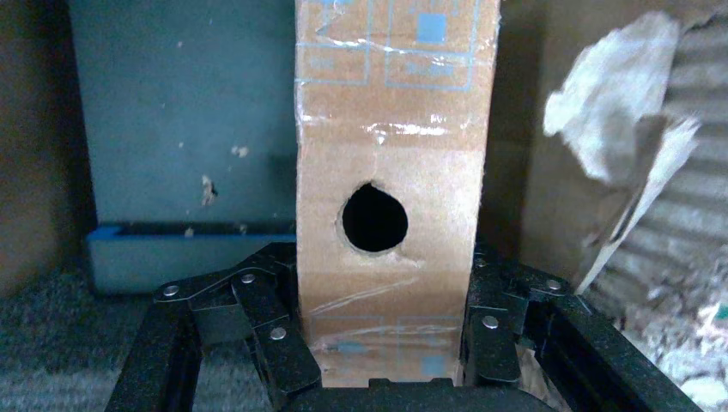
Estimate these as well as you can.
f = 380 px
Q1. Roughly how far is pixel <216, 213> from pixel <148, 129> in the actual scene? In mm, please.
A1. 72

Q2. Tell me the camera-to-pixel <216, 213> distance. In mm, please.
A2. 271

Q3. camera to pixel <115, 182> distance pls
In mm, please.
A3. 258

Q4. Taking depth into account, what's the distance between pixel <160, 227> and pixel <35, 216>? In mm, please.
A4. 71

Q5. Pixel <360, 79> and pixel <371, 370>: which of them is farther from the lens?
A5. pixel <371, 370>

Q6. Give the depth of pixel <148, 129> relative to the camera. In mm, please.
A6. 253

